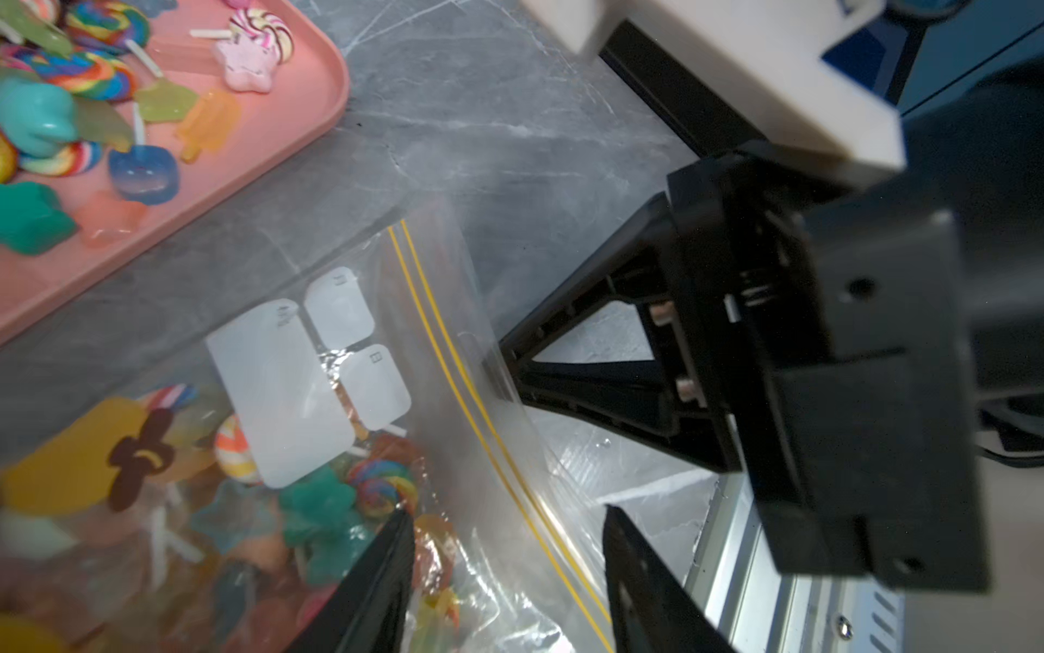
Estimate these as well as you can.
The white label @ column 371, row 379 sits 14.5 cm from the camera.
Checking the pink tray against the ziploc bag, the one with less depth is the ziploc bag.
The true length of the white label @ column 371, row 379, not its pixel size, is 3.0 cm.
